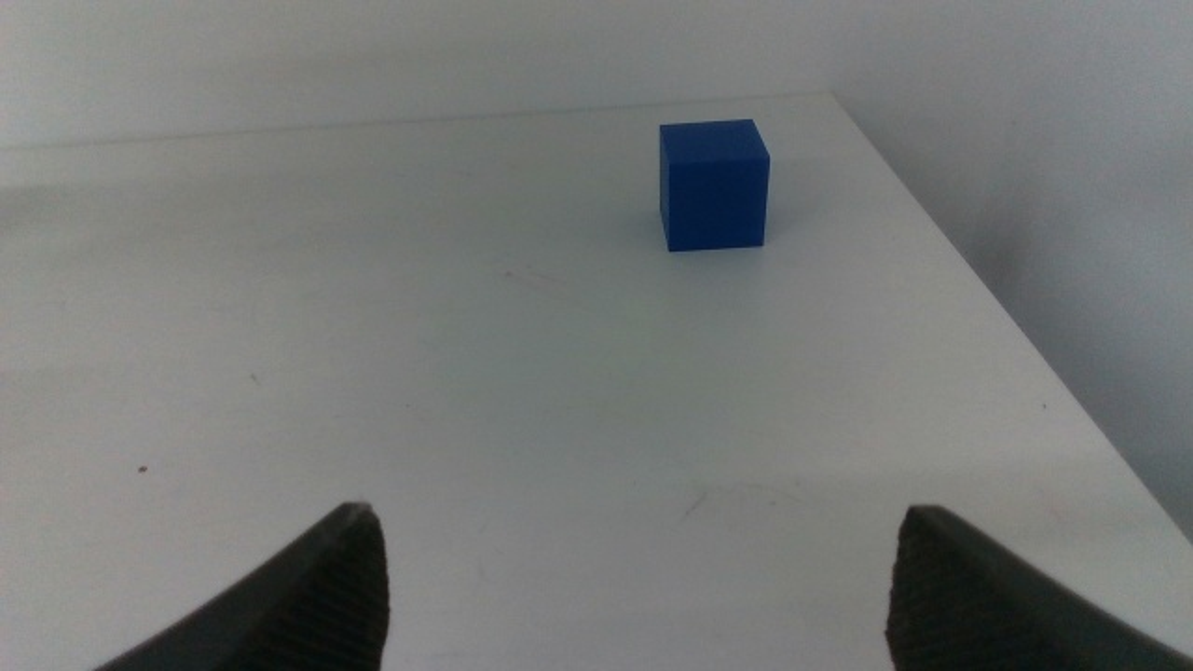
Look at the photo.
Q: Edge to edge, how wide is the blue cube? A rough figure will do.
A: 0.05m
